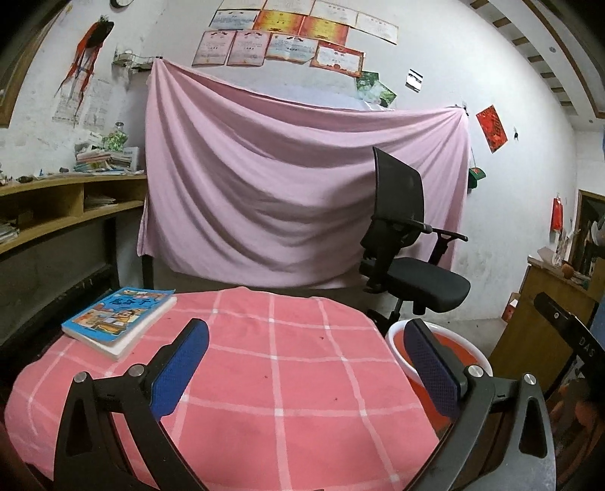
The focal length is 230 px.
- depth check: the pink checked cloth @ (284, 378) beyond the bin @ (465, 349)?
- No
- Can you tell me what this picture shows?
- It shows a room with a pink checked cloth over a flat surface in front, a black office chair, a pink sheet hung along the wall, and certificates above it.
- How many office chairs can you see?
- One
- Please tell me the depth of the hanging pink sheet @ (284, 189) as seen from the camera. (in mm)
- 1050mm
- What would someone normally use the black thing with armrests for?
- Sitting on, such as at a desk
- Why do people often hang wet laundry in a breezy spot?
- Moving air carries moisture away, so the laundry dries faster.
